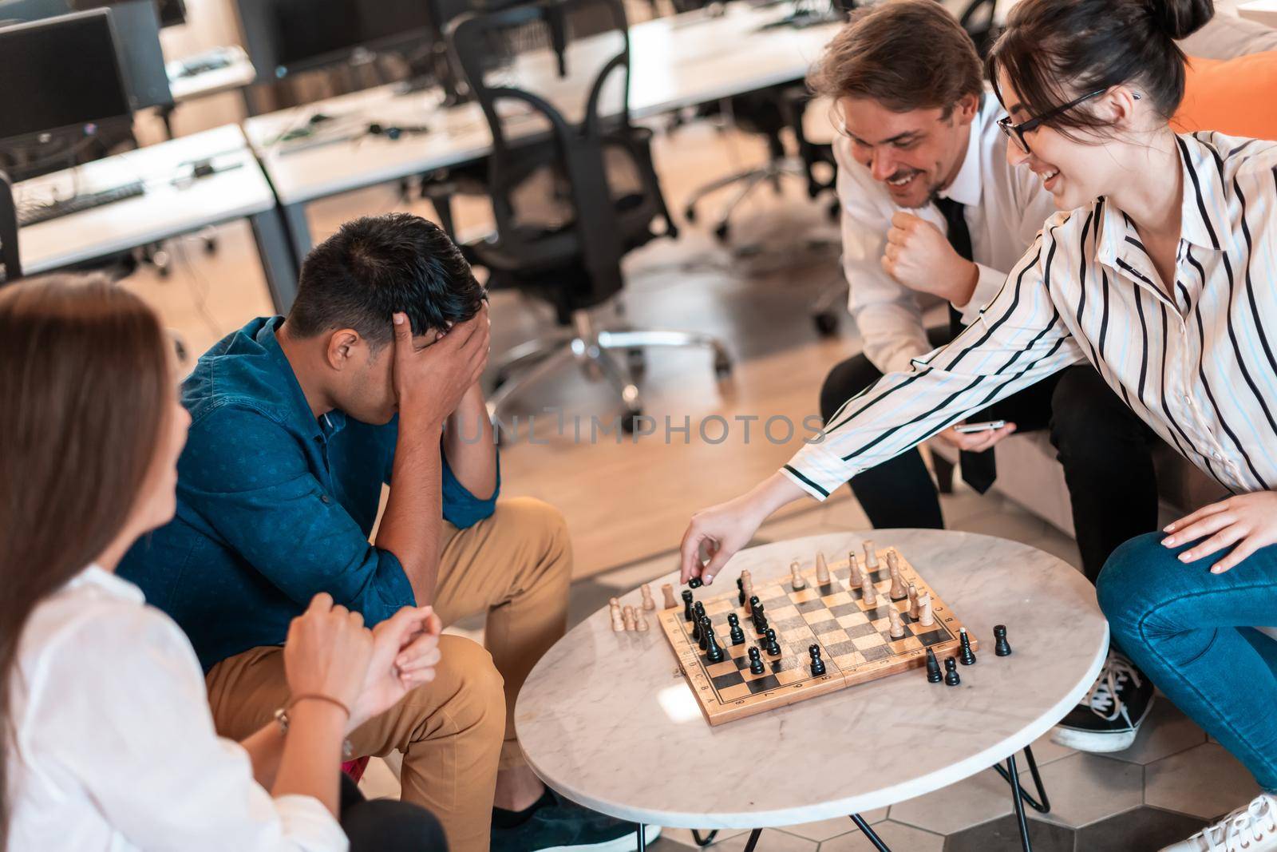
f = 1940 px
The black sneaker at pixel x=1108, y=709 is approximately 0.09 m in width.
